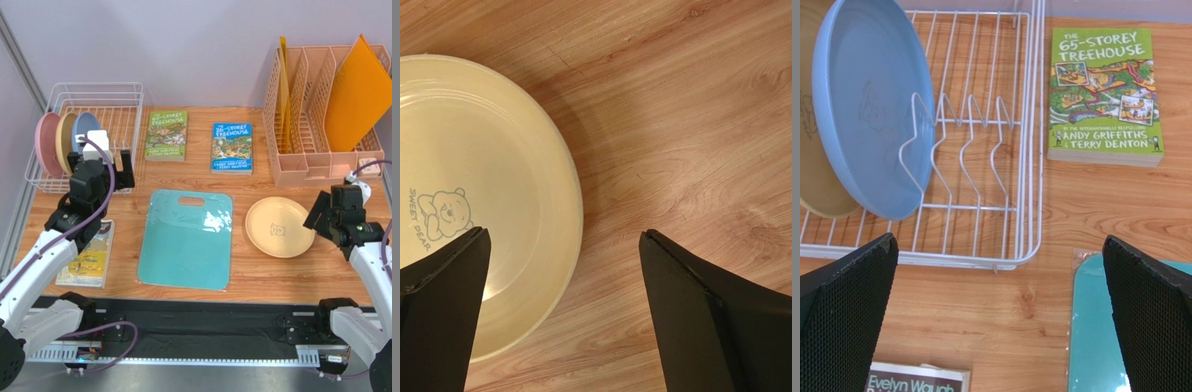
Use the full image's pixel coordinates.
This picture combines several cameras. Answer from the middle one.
Depth reading at the yellow plate near (432, 196)? Use inches. Reply in plain English.
Roughly 9.5in from the viewpoint.
How far to the side of the end effector does the yellow plate near (432, 196) lie? Use inches. Reply in plain English.
For the yellow plate near (432, 196): 3.5in to the left.
